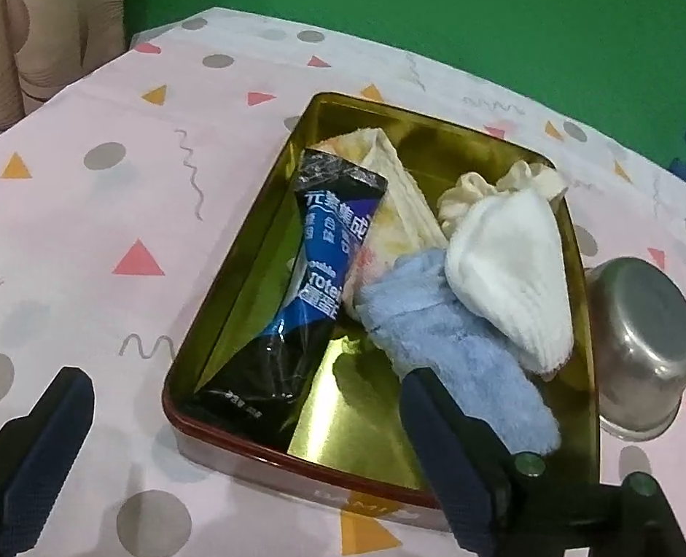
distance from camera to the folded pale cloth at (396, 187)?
about 0.257 metres

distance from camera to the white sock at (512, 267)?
about 0.199 metres

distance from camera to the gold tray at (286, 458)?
about 0.143 metres

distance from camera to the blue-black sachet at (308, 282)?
about 0.187 metres

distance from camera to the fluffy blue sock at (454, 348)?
about 0.187 metres

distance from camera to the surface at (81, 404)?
about 0.092 metres

